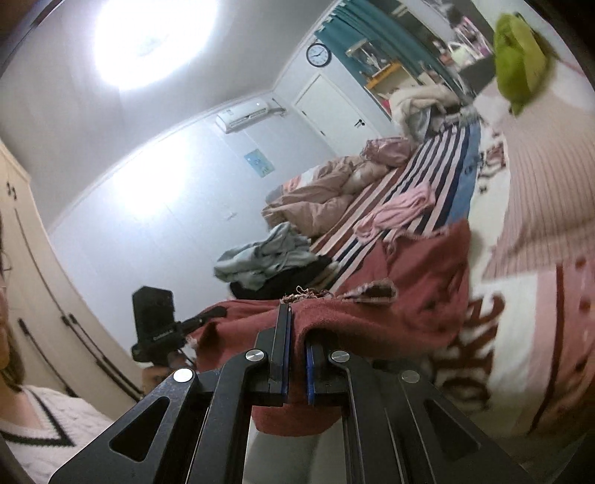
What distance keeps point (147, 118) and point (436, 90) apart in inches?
120.54

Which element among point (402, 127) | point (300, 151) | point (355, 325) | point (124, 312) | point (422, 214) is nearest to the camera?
point (355, 325)

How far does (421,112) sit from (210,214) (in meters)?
2.484

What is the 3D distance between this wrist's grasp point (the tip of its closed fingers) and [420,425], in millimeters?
93

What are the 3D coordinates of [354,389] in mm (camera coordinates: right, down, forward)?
(20, 44, 62)

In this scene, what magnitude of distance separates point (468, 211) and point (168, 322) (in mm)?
642

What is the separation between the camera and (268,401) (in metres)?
0.071

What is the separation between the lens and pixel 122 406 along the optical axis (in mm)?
797

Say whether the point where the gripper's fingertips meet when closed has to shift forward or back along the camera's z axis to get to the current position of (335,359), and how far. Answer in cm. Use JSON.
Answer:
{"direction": "back", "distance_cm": 4.9}

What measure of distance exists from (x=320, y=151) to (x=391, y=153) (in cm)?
270.4

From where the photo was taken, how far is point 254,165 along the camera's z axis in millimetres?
2988

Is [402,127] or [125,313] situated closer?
[402,127]

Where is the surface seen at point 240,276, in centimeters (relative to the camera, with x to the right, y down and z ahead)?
(-12.9, 5.8, 56.2)

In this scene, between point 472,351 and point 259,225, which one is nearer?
point 472,351

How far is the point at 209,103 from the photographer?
105.31 inches

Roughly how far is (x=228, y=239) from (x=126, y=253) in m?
1.247

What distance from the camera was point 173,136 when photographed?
2521 mm

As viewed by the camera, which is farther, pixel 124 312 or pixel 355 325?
pixel 124 312

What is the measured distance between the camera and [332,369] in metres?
0.079

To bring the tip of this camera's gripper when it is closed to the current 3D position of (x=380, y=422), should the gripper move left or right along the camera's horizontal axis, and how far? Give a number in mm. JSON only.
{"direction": "right", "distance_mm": 24}

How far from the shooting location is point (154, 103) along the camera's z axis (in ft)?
6.185

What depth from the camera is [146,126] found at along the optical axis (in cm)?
209.6

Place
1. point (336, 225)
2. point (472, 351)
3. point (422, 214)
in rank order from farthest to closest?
1. point (336, 225)
2. point (422, 214)
3. point (472, 351)

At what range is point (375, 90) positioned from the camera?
2.320m

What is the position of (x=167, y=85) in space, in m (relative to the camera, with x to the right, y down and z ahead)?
(-1.404, -1.910, 1.786)

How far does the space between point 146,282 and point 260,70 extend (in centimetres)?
339.5

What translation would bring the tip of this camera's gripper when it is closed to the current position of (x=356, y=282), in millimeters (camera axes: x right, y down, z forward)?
(147, 28, 380)
